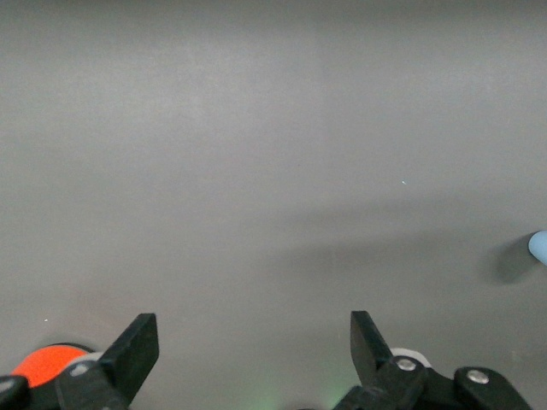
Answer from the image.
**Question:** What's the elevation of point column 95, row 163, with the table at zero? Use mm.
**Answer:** Around 0 mm.

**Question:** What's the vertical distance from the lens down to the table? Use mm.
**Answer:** Around 585 mm.

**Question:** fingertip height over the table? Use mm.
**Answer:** Around 437 mm.

